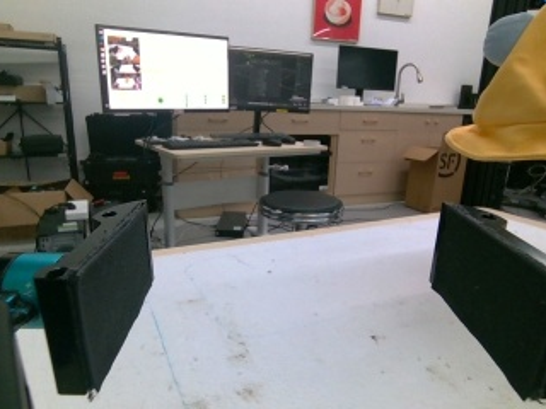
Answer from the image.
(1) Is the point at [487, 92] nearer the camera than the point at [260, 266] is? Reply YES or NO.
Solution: YES
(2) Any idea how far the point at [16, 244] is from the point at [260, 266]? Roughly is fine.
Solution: ~227 cm
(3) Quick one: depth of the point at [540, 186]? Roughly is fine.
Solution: ~378 cm
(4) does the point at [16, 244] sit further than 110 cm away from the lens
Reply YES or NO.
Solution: YES
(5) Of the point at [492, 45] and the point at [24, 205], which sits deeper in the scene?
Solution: The point at [24, 205]
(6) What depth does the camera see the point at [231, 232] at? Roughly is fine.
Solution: ~242 cm
